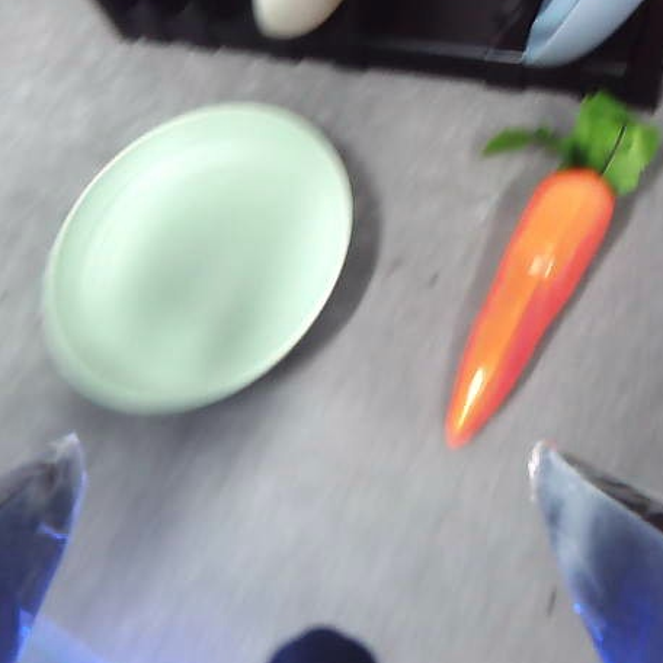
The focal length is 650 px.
[request] Need depth of the green plate from the camera.
[reply] 41.8 centimetres
[request] Before the grasp: does the green plate fit within a 9.8 centimetres grip aperture?
[reply] No
[request] What is the distance between the green plate seen at [195, 259] and the carrot seen at [564, 223], measured point to point?
[reply] 22.1 centimetres
